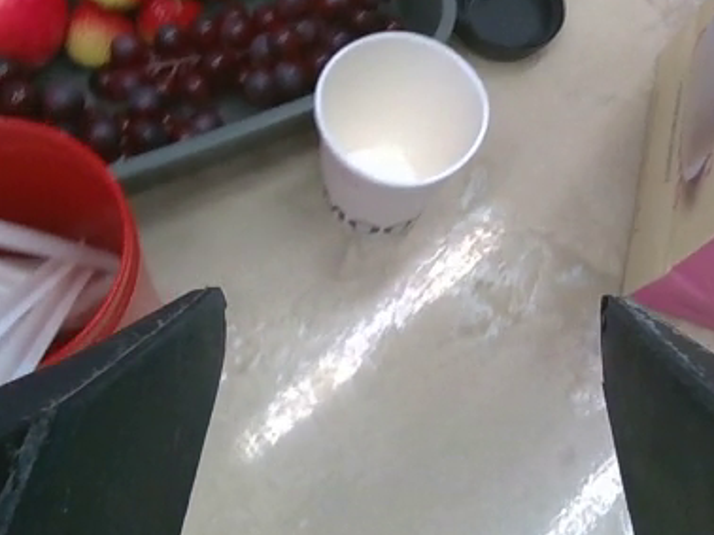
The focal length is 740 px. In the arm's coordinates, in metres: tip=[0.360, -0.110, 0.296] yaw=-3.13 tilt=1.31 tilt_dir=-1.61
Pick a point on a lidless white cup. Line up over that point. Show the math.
Lidless white cup: at (403, 103)
Going straight down, the gripper lands at: (330, 467)
Offset right in the image ≈ 0.022 m
Offset up in the image ≈ 0.173 m
Image right, in the arm's axes = (cos(yaw), sin(yaw)) = (cos(-3.13), sin(-3.13)) = (-1.000, -0.012)
Image up, in the arm's axes = (-sin(yaw), cos(yaw)) = (0.012, -1.000)
Move = offset right × image right + offset up × image up = 0.022 × (-1.000, -0.012) + 0.173 × (0.012, -1.000) = (-0.020, -0.173) m
Target = tip + move = (0.360, -0.110) + (-0.020, -0.173) = (0.340, -0.283) m
Distance to move = √((-0.020)² + (-0.173)²) = 0.174 m
Already lined up (within 0.02 m)? 0.174 ≥ 0.02, so no
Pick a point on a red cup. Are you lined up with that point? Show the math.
Red cup: at (19, 172)
Going straight down, the gripper lands at: (330, 467)
Offset right in the image ≈ -0.142 m
Offset up in the image ≈ 0.099 m
Image right, in the arm's axes = (cos(yaw), sin(yaw)) = (cos(-3.13), sin(-3.13)) = (-1.000, -0.012)
Image up, in the arm's axes = (-sin(yaw), cos(yaw)) = (0.012, -1.000)
Move = offset right × image right + offset up × image up = -0.142 × (-1.000, -0.012) + 0.099 × (0.012, -1.000) = (0.143, -0.097) m
Target = tip + move = (0.360, -0.110) + (0.143, -0.097) = (0.503, -0.207) m
Distance to move = √(0.143² + (-0.097)²) = 0.173 m
Lined up (within 0.02 m)? 0.173 ≥ 0.02, so no
